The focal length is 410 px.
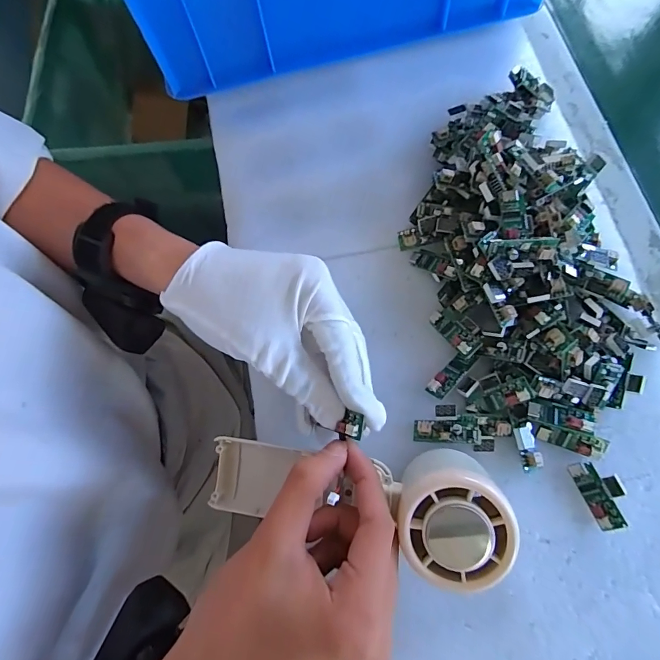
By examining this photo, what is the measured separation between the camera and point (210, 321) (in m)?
0.220

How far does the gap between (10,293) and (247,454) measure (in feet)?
0.519

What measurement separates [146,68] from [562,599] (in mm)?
1338

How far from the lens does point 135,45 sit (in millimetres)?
1018

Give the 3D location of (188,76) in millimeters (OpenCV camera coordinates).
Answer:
(-114, -205, 330)

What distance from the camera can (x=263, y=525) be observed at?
19.6 centimetres

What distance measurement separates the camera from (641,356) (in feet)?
0.855

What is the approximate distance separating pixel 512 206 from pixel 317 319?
5.55 inches

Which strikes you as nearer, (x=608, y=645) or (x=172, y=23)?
(x=608, y=645)

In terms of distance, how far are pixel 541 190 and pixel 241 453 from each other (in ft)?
0.831

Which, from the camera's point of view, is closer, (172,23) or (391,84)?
(172,23)

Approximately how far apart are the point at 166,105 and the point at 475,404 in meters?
1.248

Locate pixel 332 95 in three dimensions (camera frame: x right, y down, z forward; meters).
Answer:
(0.002, -0.199, 0.347)

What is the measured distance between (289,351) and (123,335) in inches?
5.54

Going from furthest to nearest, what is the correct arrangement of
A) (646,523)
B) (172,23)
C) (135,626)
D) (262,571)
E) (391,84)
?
(391,84) > (172,23) > (646,523) > (135,626) > (262,571)

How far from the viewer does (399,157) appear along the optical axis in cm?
32.3

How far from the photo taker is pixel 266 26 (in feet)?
1.029

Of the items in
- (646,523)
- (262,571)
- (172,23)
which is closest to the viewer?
(262,571)

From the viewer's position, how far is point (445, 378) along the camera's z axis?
10.23 inches

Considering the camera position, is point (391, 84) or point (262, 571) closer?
point (262, 571)

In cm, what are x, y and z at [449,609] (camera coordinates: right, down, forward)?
(6.9, 16.1, 23.5)

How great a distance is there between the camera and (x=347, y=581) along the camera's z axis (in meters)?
0.175

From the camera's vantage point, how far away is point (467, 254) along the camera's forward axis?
0.866 feet
